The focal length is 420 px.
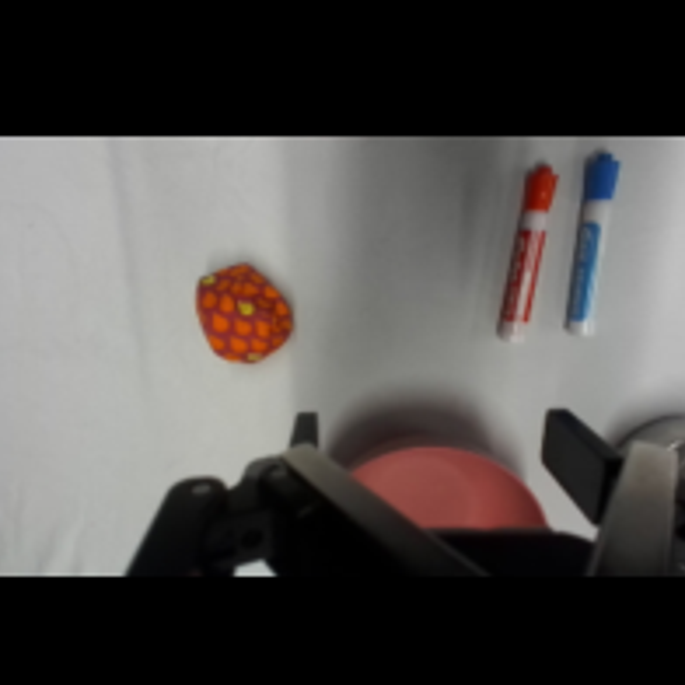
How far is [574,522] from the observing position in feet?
1.164

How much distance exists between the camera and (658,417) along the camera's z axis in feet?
1.083

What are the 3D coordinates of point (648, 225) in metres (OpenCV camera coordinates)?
(0.218, -0.084, 0.303)

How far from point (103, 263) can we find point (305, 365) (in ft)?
0.579

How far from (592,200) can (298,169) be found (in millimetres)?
206

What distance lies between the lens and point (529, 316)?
31.1 cm

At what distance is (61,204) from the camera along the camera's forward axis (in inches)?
12.92

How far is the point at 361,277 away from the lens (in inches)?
12.76

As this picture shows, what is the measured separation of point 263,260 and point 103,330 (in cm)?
14.6

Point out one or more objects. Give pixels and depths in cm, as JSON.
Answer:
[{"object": "bowl", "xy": [435, 484], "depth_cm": 34.9}, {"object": "ball", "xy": [242, 312], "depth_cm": 28.3}]

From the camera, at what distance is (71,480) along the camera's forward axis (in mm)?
378

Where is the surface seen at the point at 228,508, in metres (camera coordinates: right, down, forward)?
(-0.027, 0.039, 0.099)

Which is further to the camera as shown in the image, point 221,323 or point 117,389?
point 117,389

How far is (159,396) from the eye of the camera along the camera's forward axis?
0.356 metres

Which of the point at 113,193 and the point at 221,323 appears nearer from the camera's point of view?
the point at 221,323

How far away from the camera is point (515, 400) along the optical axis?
1.100ft

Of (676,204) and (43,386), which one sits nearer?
(676,204)

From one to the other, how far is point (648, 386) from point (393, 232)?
0.762 feet
